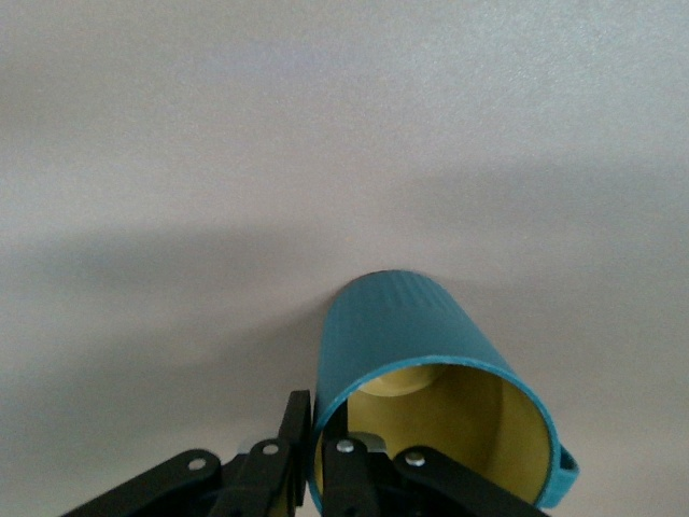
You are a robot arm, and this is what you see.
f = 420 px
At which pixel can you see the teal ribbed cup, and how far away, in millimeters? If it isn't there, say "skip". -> 401,336, 142 mm
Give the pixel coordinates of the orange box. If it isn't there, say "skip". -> skip
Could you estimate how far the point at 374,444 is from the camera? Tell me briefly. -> The point at 374,444 is at a depth of 129 mm.
